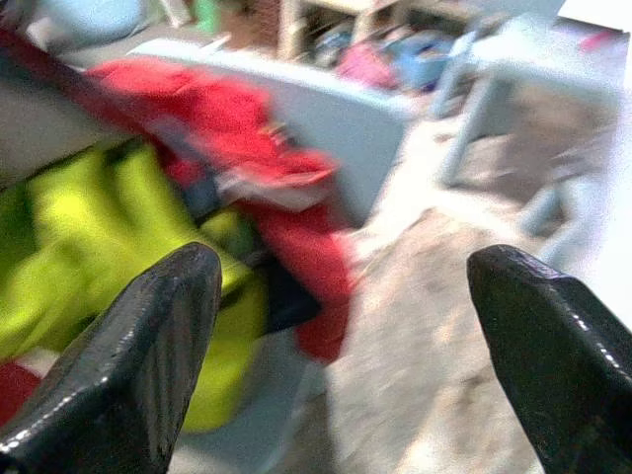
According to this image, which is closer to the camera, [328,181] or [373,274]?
[328,181]

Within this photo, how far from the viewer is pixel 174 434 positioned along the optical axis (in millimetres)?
77

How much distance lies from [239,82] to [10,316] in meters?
0.34

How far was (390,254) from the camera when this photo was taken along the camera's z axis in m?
1.09

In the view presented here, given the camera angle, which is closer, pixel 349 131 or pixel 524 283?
pixel 524 283

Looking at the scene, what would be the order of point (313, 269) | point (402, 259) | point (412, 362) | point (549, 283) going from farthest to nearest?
point (402, 259), point (412, 362), point (313, 269), point (549, 283)

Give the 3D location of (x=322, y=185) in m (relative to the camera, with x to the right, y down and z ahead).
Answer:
(0.004, -0.040, 0.317)

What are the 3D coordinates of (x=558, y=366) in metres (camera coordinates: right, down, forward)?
(0.042, 0.023, 0.068)

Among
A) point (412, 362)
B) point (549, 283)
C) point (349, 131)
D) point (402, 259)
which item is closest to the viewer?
point (549, 283)

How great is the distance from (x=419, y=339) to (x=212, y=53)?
740 mm

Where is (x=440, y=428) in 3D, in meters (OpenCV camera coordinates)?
(0.250, 0.389, 0.800)

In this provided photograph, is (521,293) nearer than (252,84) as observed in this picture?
Yes

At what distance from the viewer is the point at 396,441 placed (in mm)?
781

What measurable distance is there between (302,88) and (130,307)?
0.41 m

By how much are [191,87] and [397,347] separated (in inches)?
29.78

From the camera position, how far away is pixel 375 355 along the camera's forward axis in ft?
2.93

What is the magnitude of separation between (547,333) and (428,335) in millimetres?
913

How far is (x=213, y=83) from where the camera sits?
381 millimetres

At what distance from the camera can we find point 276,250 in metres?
0.30

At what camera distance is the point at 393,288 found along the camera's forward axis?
101.2cm

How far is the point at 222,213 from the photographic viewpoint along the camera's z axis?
0.27 metres

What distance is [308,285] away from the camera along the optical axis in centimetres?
30.9

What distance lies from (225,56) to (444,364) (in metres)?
0.76
